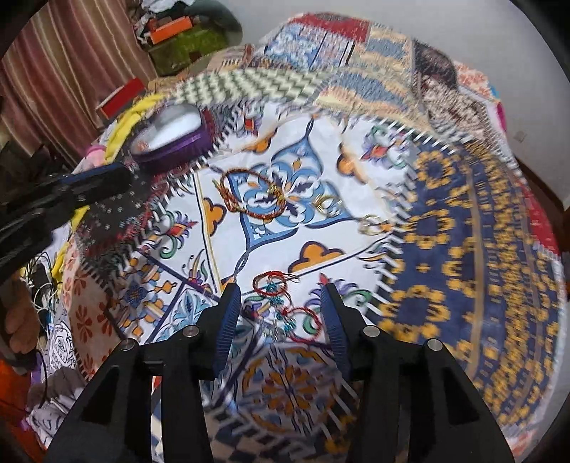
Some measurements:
The spot at pixel x=334, y=298 — depth? Answer: 0.101 m
Depth estimate for the spot at pixel x=193, y=326, please. Answer: 0.079 m
Identify whichever of the spot at pixel x=354, y=151 and the spot at pixel x=332, y=292 lies farther from the camera. Answer: the spot at pixel x=354, y=151
the spot at pixel x=340, y=404 or the spot at pixel x=246, y=167 nearer to camera Answer: the spot at pixel x=340, y=404
